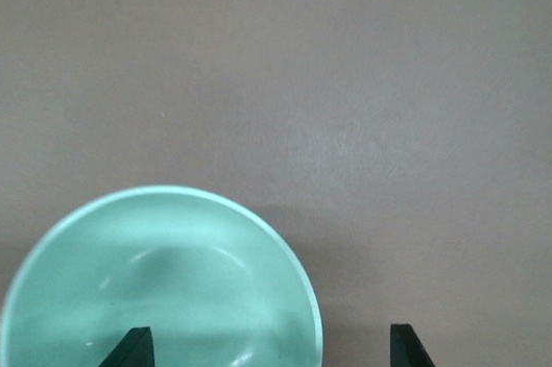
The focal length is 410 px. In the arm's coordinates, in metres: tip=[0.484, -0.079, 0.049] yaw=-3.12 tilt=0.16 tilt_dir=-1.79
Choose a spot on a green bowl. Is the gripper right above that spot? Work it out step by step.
Green bowl: at (182, 263)
Where the gripper would land: (273, 317)
Gap right in the picture ≈ -0.043 m
Gap up in the picture ≈ 0.025 m
Picture right, in the arm's axes = (cos(yaw), sin(yaw)) = (cos(-3.12), sin(-3.12)) = (-1.000, -0.022)
Picture up, in the arm's axes = (-sin(yaw), cos(yaw)) = (0.022, -1.000)
Move = gap right · picture right + gap up · picture up = -0.043 · (-1.000, -0.022) + 0.025 · (0.022, -1.000) = (0.044, -0.024) m
Target = tip + move = (0.484, -0.079) + (0.044, -0.024) = (0.528, -0.103) m
Distance to move = √(0.044² + (-0.024)²) = 0.050 m
Lined up (within 0.02 m)? 0.050 ≥ 0.02, so no
